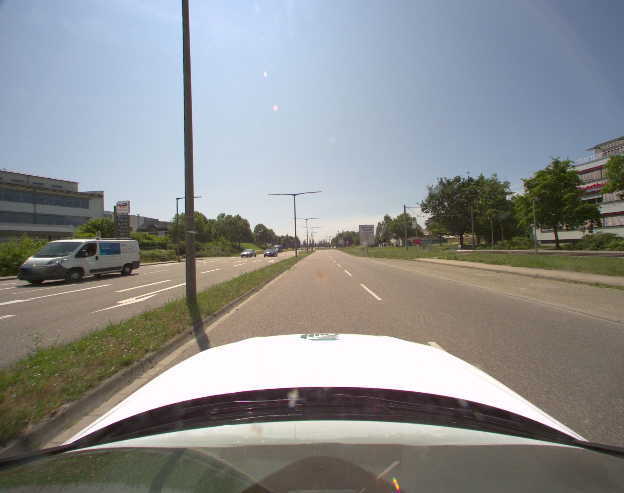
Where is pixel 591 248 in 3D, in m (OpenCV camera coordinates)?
(26.82, 0.29, 22.75)

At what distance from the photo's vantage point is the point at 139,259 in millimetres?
15279

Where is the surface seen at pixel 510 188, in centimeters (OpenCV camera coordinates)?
(2833, -817, 3417)

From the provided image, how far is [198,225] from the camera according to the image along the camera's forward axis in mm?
59484

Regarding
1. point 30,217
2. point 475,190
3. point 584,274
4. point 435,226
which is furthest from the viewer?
point 435,226

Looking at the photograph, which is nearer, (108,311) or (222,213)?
(108,311)

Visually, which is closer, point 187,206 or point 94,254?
point 187,206

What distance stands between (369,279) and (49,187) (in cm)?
7117

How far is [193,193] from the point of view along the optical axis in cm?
561

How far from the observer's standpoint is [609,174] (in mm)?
20146

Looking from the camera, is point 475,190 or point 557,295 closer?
point 557,295

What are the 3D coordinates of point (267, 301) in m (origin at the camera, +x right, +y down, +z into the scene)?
(-1.39, 1.59, 6.64)

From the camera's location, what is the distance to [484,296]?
22.7 ft

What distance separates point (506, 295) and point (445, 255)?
61.1 feet

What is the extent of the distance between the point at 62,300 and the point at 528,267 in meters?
19.1

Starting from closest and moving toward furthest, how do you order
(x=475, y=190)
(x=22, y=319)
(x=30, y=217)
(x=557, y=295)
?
(x=22, y=319), (x=557, y=295), (x=475, y=190), (x=30, y=217)

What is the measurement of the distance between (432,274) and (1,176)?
74.1 meters

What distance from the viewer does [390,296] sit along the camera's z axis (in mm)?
7063

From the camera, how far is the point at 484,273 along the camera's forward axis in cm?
1143

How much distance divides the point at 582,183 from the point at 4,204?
9309 centimetres

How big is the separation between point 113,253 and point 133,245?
1576mm

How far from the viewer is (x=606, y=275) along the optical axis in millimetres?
8552

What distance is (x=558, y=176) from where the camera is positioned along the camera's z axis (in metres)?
26.6
